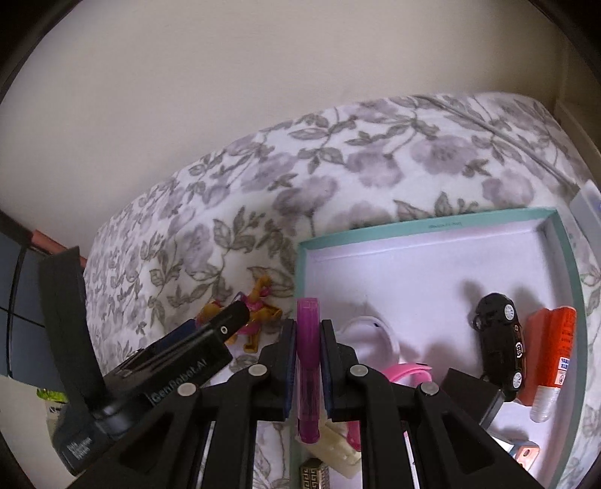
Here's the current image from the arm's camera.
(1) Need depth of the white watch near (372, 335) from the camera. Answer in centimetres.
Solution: Looks like 16.1 centimetres.
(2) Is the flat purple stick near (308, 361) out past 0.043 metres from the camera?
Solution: yes
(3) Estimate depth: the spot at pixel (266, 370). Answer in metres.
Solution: Looks like 0.076 metres.
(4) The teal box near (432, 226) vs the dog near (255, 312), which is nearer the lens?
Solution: The teal box is nearer the lens.
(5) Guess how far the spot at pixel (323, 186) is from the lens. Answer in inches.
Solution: Looks like 9.1 inches.
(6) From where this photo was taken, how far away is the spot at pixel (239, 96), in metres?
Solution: Somewhere near 0.282 metres.
